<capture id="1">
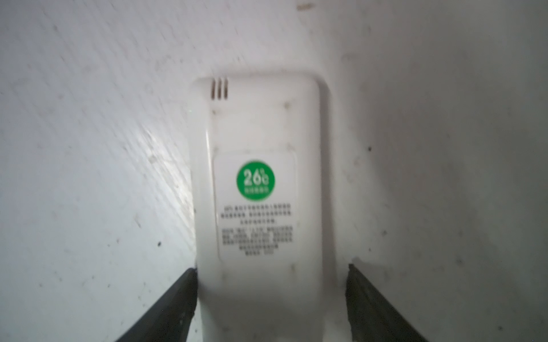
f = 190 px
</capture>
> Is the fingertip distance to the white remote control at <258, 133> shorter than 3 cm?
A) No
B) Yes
A)
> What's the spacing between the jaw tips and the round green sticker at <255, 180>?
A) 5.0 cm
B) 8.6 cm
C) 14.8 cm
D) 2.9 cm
A)
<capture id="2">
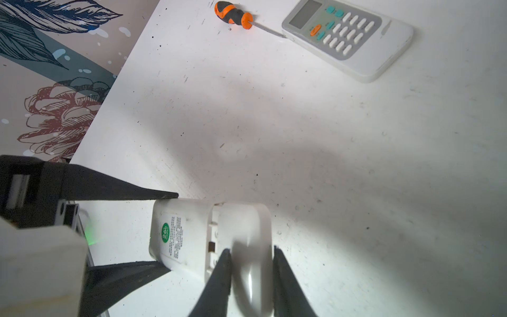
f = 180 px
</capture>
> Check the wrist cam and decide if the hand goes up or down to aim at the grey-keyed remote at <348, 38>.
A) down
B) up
B)
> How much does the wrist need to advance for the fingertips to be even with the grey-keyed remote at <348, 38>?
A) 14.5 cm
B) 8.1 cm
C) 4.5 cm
A)
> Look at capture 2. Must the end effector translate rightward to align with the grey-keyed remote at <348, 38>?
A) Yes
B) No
A)
